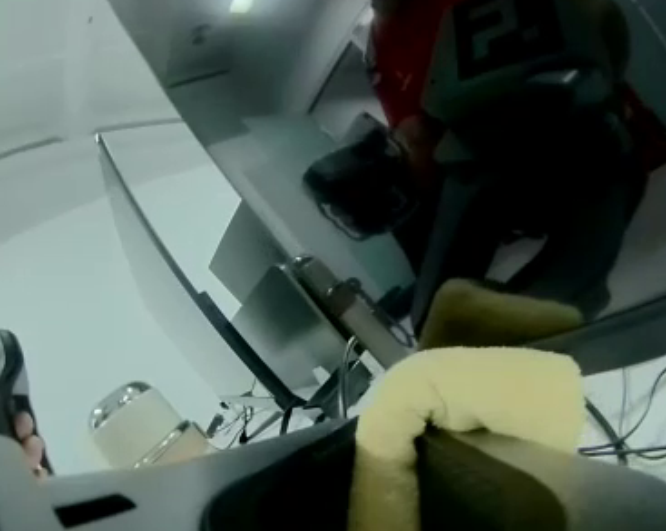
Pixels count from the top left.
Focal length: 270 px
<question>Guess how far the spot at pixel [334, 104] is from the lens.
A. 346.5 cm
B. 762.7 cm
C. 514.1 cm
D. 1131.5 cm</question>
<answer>A</answer>
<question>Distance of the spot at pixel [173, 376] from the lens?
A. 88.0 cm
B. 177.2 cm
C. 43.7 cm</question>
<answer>B</answer>
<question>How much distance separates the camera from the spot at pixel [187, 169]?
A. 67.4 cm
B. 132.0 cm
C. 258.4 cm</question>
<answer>C</answer>
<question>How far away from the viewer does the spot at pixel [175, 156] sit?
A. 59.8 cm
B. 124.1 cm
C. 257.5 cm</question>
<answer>C</answer>
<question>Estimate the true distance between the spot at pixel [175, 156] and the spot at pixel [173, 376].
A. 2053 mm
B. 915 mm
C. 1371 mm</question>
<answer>A</answer>
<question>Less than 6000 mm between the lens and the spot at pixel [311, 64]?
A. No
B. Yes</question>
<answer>B</answer>
